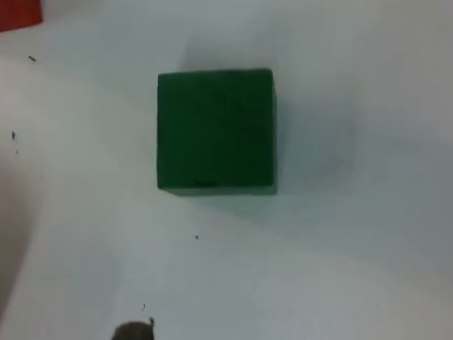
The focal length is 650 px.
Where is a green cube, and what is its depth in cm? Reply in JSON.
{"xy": [215, 113], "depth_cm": 27.0}
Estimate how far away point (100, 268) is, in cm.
32.2
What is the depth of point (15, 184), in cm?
33.4
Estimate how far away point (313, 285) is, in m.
0.305
